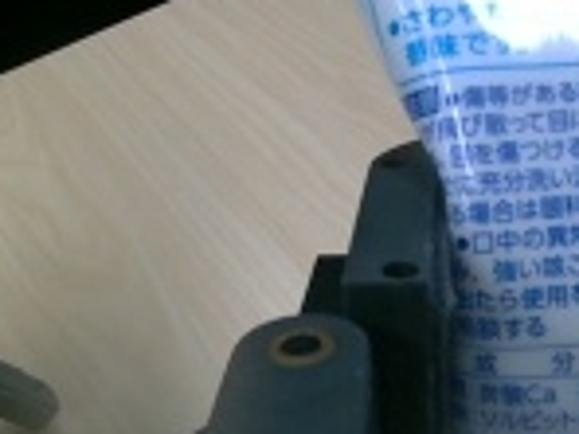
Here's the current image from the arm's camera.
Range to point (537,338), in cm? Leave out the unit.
8.6

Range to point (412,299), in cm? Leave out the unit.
7.4

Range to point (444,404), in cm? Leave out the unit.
8.2

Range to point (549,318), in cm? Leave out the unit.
8.5

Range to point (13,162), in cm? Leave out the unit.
52.6

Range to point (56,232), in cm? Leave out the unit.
46.9

